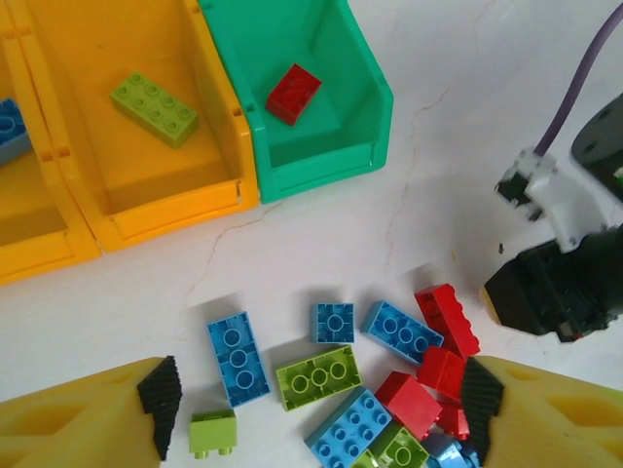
Checking the orange bin @ (165, 200) against the red lego @ (294, 94), the farther from the camera turns out to be the red lego.
The real-world distance between point (508, 267) and the green bin @ (321, 161) is approximately 16.7 cm.
The depth of the green lego @ (154, 108) is 30.9 cm.
The picture puts point (348, 28) at a depth of 31.6 cm.
The picture puts the green bin @ (321, 161) at a depth of 31.5 cm.
The distance of the blue lego @ (8, 127) from the orange bin @ (165, 200) is about 13.8 cm.
The blue lego @ (8, 127) appears at a camera distance of 28.7 cm.
In the depth comparison of point (515, 240) and point (517, 37), the closer one is point (515, 240).
